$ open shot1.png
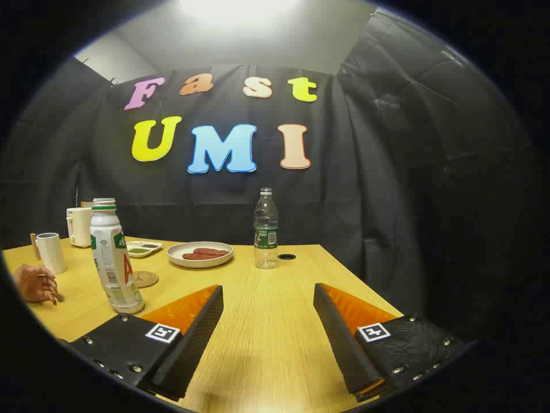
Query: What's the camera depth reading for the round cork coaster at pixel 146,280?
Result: 306 millimeters
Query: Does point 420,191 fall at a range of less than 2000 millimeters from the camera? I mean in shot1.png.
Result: yep
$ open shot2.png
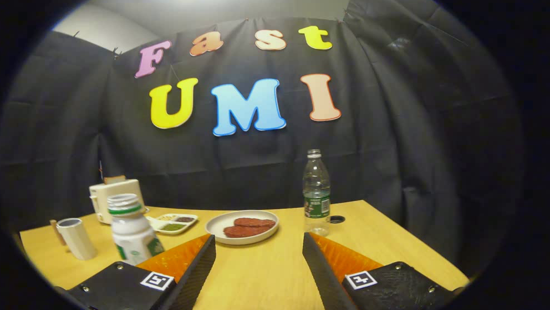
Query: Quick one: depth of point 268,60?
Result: 831 millimeters
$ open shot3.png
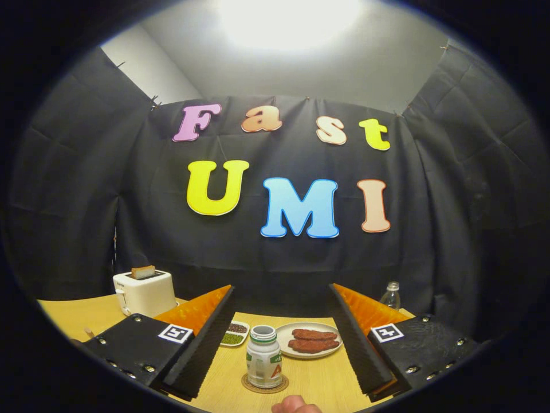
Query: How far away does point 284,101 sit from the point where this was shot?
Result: 951 millimeters
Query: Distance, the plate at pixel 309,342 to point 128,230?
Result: 1061 millimeters
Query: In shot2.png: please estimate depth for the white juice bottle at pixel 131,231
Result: 115 millimeters
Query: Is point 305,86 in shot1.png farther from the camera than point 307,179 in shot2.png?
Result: yep
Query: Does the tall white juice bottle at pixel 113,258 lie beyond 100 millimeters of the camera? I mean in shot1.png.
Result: yep
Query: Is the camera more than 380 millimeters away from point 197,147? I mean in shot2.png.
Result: yep
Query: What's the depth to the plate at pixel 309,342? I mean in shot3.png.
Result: 363 millimeters
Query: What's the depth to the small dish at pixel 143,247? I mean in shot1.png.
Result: 508 millimeters
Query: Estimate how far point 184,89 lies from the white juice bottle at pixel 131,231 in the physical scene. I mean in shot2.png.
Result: 923 millimeters
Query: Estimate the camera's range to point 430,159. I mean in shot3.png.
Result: 776 millimeters
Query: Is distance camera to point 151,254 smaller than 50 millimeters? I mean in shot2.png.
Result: nope
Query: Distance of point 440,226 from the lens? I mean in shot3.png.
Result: 678 millimeters
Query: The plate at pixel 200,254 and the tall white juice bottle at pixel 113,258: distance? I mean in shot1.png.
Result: 355 millimeters
